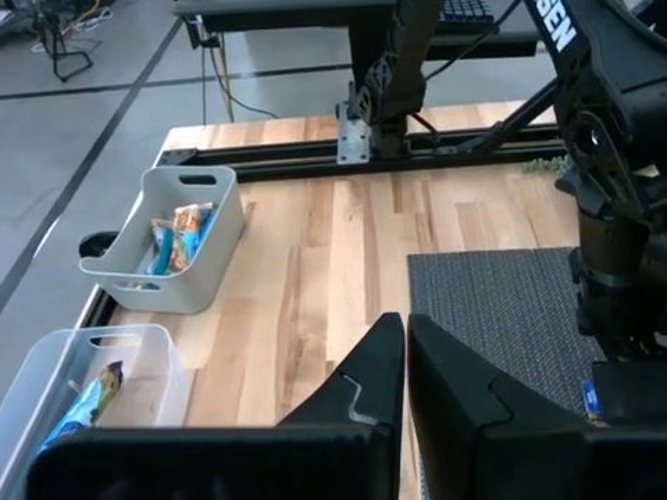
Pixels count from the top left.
**Question:** Measured side to side, is the white bin located at (178,186) larger than 51 cm? Write 1 for yes and 0 for no.
**Answer:** 0

**Question:** The white bin located at (178,186) is how far from the camera? Answer in cm. Leave out the unit.
**Answer:** 64.4

